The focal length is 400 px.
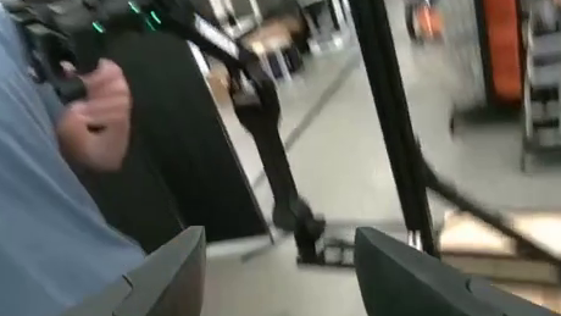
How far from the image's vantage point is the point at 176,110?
195.4 centimetres

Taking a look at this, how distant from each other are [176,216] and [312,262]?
1.582 metres

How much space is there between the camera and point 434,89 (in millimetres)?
3282

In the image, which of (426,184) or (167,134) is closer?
(426,184)

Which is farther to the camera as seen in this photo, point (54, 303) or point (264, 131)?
point (264, 131)

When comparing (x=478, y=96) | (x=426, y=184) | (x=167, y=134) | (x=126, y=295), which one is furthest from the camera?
(x=478, y=96)

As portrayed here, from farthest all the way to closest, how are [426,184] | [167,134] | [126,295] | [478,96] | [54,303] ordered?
[478,96]
[167,134]
[426,184]
[54,303]
[126,295]

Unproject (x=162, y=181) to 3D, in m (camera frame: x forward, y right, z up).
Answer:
(2.159, -0.662, -0.130)

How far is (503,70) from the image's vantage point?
2350mm

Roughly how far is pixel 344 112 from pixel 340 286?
1.900 metres

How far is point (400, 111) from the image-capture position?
1.939 ft

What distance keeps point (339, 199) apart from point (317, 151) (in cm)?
69.9

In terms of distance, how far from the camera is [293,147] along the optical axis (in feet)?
10.421

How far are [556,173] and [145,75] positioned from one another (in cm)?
200.8

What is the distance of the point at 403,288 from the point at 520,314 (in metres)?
0.022

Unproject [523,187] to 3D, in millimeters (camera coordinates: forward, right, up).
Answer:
(1965, 1136, -140)

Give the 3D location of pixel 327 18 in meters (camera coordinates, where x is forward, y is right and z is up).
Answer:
(5.080, 0.570, 1.732)

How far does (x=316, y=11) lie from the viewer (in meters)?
5.032

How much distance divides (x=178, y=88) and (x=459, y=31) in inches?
67.21

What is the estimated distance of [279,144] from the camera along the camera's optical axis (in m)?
0.725

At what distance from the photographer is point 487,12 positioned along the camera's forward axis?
7.323 ft

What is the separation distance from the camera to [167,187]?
2.172 m

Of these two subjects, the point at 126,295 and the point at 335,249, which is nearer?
the point at 126,295
